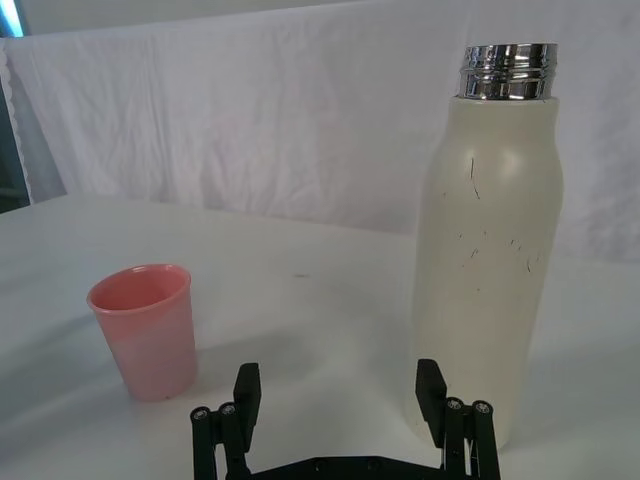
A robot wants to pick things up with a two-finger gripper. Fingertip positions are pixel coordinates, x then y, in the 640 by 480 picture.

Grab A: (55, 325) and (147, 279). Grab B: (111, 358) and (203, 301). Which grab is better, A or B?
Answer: B

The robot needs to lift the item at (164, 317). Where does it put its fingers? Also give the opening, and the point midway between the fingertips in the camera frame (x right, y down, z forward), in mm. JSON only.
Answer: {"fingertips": [[81, 340], [209, 302]], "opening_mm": 90, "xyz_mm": [-129, 55, 290]}

